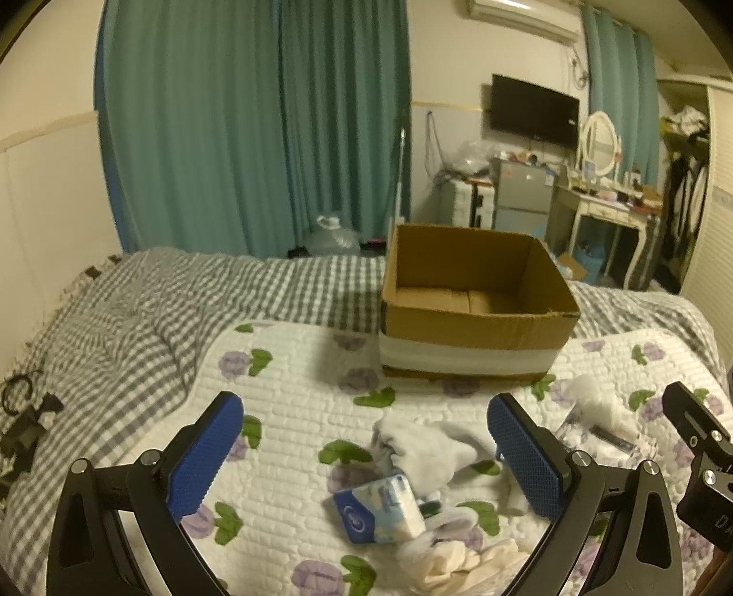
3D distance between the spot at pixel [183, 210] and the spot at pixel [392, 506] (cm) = 124
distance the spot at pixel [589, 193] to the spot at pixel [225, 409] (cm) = 226
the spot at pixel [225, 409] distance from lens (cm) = 9
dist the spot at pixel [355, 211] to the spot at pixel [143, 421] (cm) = 215
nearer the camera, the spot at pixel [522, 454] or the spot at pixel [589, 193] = spot at pixel [522, 454]
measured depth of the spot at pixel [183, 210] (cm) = 100
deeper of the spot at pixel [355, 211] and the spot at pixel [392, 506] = spot at pixel [355, 211]
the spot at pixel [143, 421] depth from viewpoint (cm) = 21
